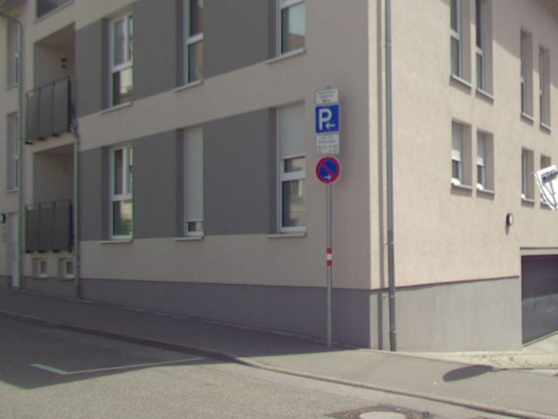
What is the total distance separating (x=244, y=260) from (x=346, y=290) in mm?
2742

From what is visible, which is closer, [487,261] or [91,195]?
[487,261]

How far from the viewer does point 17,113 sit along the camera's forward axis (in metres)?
23.1

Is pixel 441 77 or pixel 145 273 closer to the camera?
pixel 441 77

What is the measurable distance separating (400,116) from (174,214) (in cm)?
566

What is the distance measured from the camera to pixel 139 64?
1677 centimetres

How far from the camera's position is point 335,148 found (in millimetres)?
11075

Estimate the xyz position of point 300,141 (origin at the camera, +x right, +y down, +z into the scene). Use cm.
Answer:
(38, -110, 1254)

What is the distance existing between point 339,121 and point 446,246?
3447 mm

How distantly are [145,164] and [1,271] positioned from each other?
8950 mm

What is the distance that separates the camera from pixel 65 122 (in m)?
19.7

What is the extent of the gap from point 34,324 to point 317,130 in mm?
8000

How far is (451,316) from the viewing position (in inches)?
519

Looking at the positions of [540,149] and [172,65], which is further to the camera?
[540,149]

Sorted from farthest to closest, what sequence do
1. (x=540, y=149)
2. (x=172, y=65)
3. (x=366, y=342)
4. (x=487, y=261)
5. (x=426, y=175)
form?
(x=540, y=149) → (x=172, y=65) → (x=487, y=261) → (x=426, y=175) → (x=366, y=342)

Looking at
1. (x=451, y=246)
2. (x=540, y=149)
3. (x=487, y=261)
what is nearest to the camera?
(x=451, y=246)

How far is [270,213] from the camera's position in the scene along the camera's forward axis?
1294 centimetres

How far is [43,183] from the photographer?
863 inches

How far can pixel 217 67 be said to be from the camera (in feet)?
46.8

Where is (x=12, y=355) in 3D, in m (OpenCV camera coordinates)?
(-3.74, 2.06, 11.70)

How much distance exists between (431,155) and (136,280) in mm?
7327

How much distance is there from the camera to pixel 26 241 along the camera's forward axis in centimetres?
2154

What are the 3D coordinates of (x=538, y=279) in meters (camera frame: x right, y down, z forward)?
(6.94, 1.84, 19.03)
